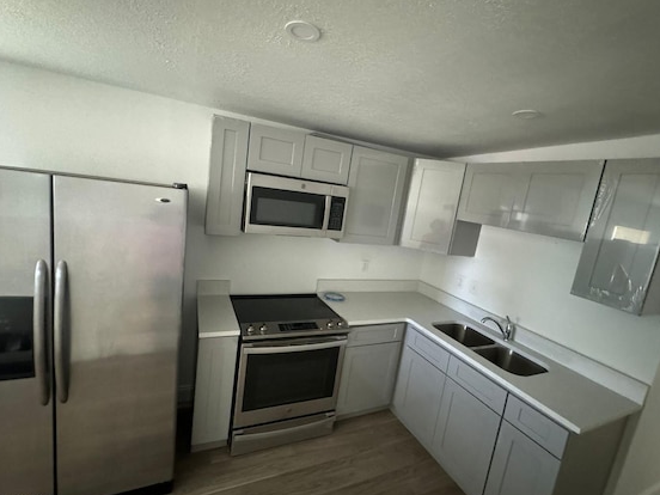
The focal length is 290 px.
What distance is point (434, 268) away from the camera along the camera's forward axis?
3129 mm

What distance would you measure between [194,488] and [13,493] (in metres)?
0.85

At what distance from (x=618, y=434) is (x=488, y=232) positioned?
4.93ft

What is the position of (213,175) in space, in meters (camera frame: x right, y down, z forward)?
(-0.78, -0.49, 1.97)

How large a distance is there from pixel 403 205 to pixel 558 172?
1149mm

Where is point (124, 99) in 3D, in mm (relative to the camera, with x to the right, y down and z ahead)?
(-1373, -989, 1957)

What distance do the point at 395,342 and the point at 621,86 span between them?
6.78ft

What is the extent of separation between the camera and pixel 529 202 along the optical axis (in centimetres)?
187

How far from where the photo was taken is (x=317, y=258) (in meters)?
2.77

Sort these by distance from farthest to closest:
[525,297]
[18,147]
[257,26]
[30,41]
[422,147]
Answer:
[422,147]
[525,297]
[18,147]
[30,41]
[257,26]

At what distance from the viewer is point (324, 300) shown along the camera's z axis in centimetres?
267

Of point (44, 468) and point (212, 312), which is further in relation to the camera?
point (212, 312)

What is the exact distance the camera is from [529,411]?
5.27 ft

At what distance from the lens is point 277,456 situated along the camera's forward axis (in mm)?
2117

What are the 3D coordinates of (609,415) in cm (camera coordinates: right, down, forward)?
(144, 87, 153)

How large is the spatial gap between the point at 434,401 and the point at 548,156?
1978mm

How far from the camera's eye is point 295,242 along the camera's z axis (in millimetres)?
2642

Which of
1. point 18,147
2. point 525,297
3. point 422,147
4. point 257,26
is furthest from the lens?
point 422,147

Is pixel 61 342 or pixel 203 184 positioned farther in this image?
pixel 203 184

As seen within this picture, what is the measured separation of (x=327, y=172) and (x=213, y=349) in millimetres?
1471

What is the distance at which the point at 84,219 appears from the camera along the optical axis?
1.36 meters

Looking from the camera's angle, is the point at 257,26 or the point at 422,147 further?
the point at 422,147

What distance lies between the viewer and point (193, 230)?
227cm
